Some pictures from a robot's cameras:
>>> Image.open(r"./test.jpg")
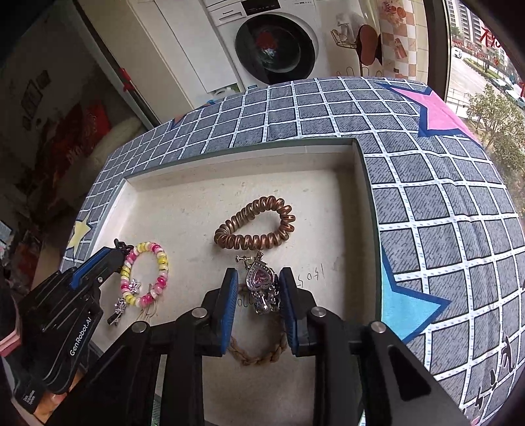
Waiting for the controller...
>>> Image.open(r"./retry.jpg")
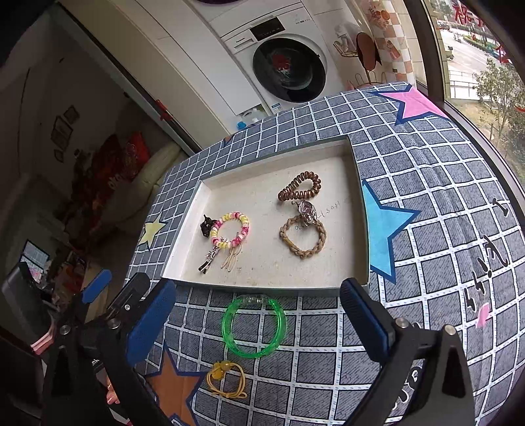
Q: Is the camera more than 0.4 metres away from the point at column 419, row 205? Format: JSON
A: {"answer": false}
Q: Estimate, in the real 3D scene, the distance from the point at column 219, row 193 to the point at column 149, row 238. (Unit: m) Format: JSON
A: {"answer_m": 0.238}
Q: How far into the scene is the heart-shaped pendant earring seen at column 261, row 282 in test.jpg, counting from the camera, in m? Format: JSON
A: {"answer_m": 0.121}
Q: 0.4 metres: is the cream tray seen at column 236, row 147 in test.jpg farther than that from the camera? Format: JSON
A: {"answer": false}
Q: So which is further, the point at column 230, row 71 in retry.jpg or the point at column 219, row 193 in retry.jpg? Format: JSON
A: {"answer": "point at column 230, row 71 in retry.jpg"}
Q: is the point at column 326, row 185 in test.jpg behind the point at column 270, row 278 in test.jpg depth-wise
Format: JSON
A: {"answer": true}
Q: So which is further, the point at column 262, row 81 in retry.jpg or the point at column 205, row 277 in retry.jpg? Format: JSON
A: {"answer": "point at column 262, row 81 in retry.jpg"}
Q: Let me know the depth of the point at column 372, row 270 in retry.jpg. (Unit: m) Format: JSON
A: {"answer_m": 0.174}
